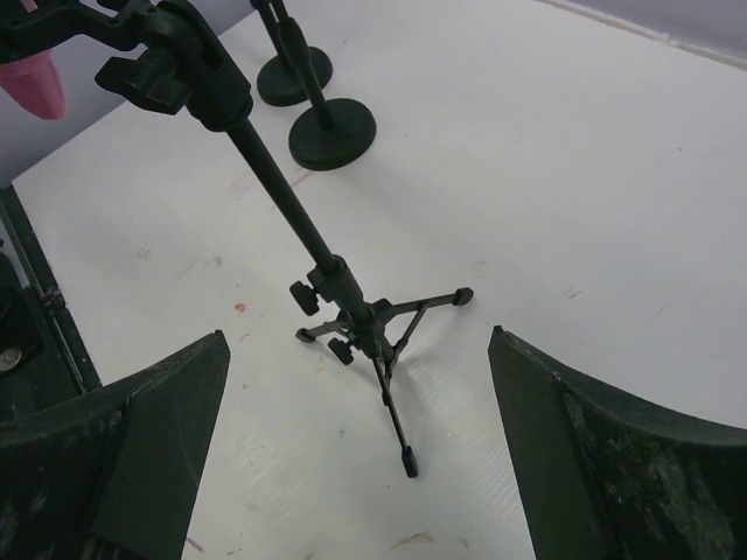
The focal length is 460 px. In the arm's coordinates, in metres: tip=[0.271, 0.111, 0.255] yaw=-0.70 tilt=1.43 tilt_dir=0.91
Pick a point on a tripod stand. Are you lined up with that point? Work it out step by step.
Tripod stand: pixel (184, 69)
Going straight down, the gripper lands at: (438, 468)
Gap right in the picture ≈ -0.042 m
Gap up in the picture ≈ 0.070 m
Picture right, in the arm's axes = (cos(yaw), sin(yaw)) = (cos(-0.70), sin(-0.70)) = (0.765, -0.644)
Picture up, in the arm's axes = (-sin(yaw), cos(yaw)) = (0.644, 0.765)
Move = gap right × picture right + gap up × picture up = -0.042 × (0.765, -0.644) + 0.070 × (0.644, 0.765) = (0.013, 0.081) m
New position = tip + move = (0.271, 0.111) + (0.013, 0.081) = (0.284, 0.192) m
Distance to move = √(0.013² + 0.081²) = 0.082 m
Lined up (within 0.02 m)? 0.082 ≥ 0.02, so no
